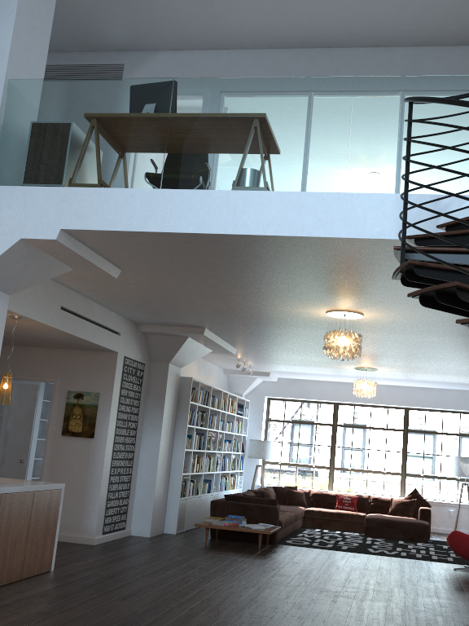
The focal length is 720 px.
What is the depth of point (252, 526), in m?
10.350
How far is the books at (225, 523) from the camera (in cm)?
1045.1
